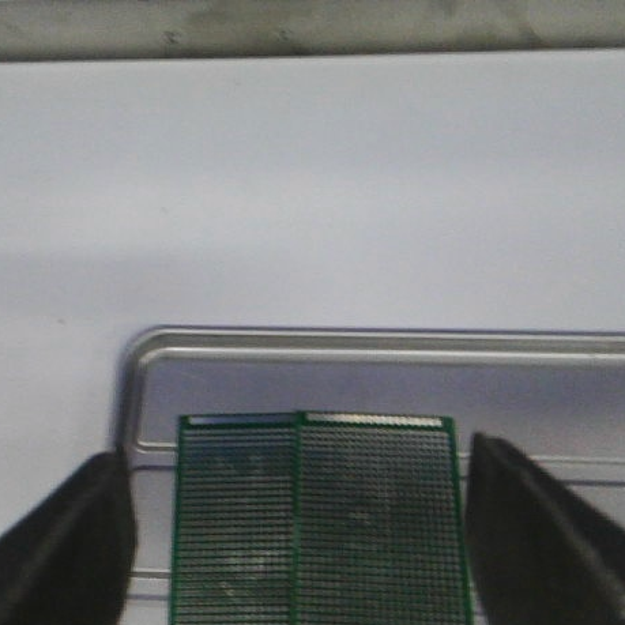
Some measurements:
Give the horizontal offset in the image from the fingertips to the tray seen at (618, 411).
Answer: Should be 12.0 centimeters to the right.
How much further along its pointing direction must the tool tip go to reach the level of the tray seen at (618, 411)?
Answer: 12.5 centimeters forward.
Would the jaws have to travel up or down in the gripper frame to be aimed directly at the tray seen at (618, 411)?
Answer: Move the gripper down.
